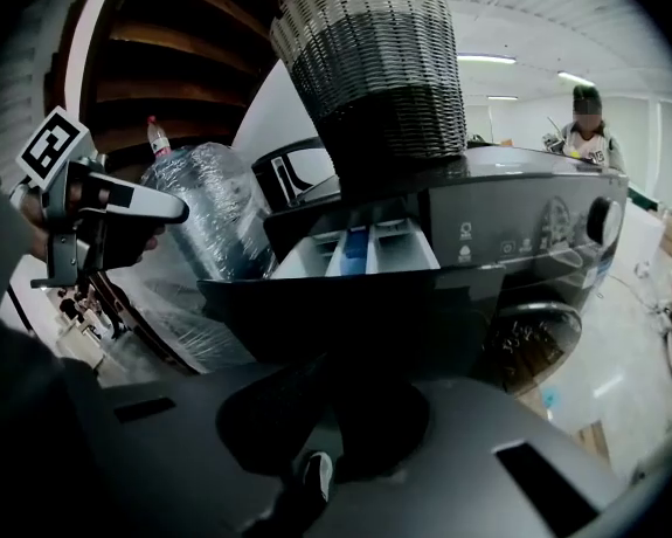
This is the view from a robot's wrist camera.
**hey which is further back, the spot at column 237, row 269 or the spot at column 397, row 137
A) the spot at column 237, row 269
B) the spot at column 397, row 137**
A)

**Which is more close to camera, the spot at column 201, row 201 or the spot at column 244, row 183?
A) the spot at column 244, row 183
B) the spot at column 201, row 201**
B)

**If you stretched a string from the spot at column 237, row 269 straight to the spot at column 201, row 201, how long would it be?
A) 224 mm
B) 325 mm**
A)

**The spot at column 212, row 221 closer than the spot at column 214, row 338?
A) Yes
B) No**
A)

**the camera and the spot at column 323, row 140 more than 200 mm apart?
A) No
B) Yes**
B)

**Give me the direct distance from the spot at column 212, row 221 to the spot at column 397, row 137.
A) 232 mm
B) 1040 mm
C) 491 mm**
C)

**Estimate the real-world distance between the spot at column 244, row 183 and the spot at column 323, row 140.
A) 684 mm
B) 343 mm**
B)

